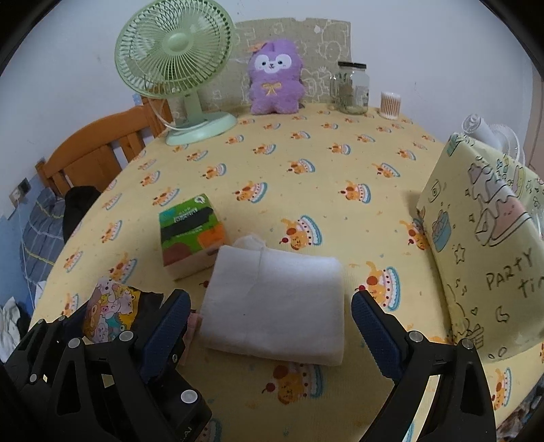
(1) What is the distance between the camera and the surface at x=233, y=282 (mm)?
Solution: 128 millimetres
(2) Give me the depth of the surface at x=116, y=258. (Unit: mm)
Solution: 183 millimetres
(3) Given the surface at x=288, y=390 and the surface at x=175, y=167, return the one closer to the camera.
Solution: the surface at x=288, y=390
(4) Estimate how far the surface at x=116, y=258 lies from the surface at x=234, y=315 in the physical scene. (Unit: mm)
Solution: 162 millimetres
